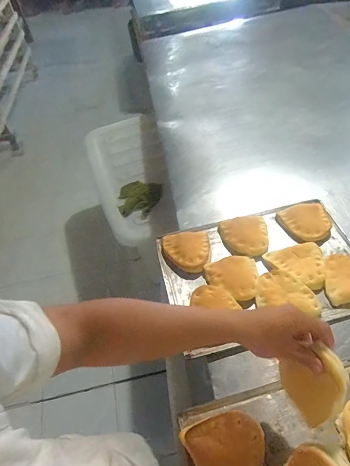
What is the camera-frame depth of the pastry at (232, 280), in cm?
69.6
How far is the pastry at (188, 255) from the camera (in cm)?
76.0
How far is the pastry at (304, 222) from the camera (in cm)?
78.3
